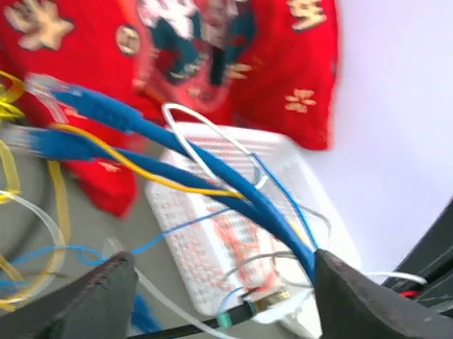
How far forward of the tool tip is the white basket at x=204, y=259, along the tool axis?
18.4 cm
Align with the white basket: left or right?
left
